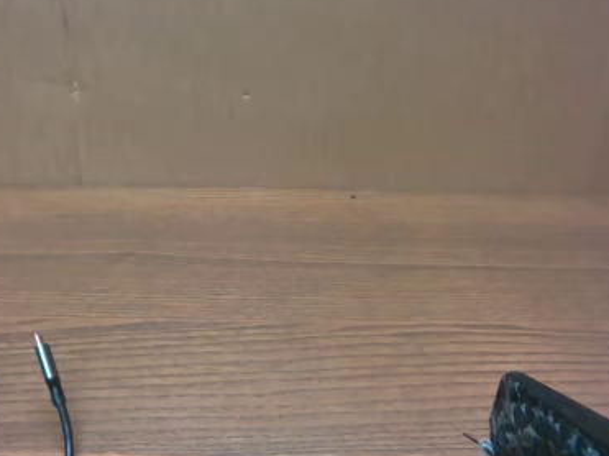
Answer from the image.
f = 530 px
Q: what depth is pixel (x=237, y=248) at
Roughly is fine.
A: Estimated at 20 in.
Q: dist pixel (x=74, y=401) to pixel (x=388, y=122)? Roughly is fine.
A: I'd say 18 in.
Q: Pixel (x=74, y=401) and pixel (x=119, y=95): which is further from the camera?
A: The more distant is pixel (x=119, y=95).
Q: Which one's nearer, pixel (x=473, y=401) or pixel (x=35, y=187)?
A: Pixel (x=473, y=401) is nearer the lens.
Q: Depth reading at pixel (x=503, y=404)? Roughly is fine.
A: 4 in or so.
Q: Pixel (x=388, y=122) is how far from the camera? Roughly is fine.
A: It's about 25 in away.
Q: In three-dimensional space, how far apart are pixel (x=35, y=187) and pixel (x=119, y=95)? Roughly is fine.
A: 6 in or so.
